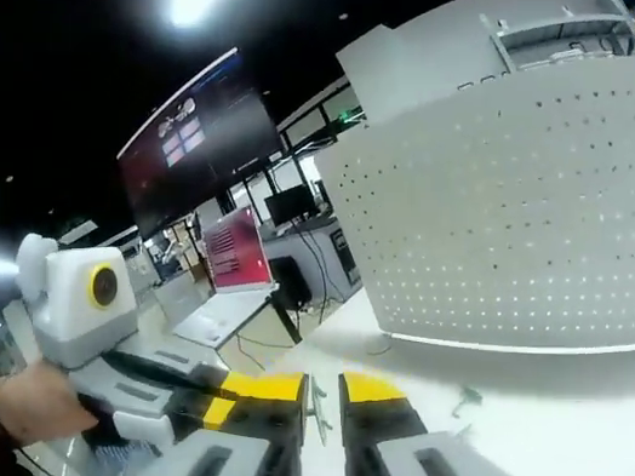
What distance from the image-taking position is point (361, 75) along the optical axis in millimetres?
2520

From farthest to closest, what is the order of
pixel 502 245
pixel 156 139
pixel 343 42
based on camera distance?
pixel 343 42 > pixel 156 139 > pixel 502 245

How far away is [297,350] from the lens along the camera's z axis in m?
0.558

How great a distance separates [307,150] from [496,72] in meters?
3.442

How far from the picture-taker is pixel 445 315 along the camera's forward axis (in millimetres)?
356

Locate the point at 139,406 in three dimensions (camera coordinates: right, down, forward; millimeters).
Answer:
(-86, 79, 80)

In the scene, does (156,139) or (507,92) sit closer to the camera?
(507,92)

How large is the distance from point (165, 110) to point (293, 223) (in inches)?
98.04

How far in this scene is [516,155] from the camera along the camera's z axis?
0.203 meters

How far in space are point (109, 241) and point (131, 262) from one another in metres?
0.929

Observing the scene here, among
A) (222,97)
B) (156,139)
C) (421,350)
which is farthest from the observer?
(156,139)

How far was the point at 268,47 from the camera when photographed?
2.179m

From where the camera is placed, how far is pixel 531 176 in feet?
0.652

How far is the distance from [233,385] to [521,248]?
0.322 meters

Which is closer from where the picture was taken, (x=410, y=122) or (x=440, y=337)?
(x=410, y=122)

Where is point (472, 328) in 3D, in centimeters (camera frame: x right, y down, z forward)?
(23.9, 13.7, 32.6)

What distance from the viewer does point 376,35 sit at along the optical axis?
2190mm

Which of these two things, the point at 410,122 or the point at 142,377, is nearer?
the point at 142,377

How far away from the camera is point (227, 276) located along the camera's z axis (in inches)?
32.69

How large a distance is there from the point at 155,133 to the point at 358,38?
2.817 meters

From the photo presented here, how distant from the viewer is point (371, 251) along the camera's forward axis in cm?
41.7

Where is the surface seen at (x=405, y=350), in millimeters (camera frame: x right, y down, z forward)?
(160, 203, 414)

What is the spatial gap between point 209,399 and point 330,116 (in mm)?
4261
